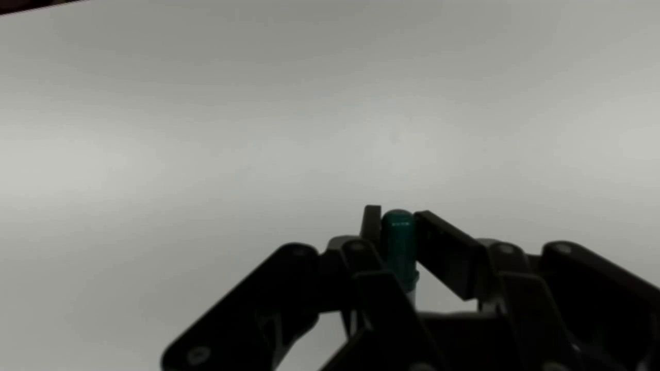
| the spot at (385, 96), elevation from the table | 0.000 m |
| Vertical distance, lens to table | 0.365 m |
